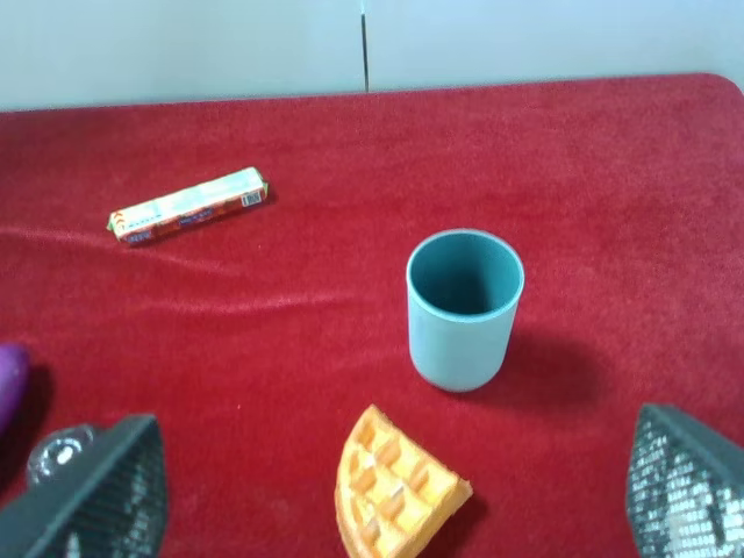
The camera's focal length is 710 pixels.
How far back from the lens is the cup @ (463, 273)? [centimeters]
about 48.5 cm

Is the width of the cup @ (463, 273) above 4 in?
no

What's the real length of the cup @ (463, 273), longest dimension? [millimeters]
about 111 mm

